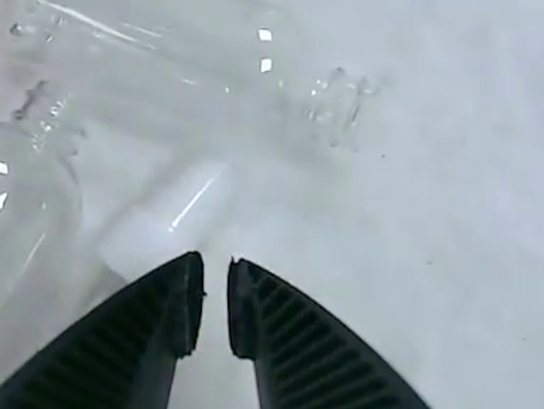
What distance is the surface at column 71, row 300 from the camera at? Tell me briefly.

The surface at column 71, row 300 has a depth from the camera of 18.1 cm.

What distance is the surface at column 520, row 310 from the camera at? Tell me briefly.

The surface at column 520, row 310 has a depth from the camera of 16.8 cm.

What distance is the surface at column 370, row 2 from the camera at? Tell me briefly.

The surface at column 370, row 2 has a depth from the camera of 20.7 cm.

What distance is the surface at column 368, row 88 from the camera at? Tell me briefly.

The surface at column 368, row 88 has a depth from the camera of 19.6 cm.

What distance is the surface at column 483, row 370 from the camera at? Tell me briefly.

The surface at column 483, row 370 has a depth from the camera of 16.4 cm.

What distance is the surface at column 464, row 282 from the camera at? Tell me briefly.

The surface at column 464, row 282 has a depth from the camera of 17.2 cm.

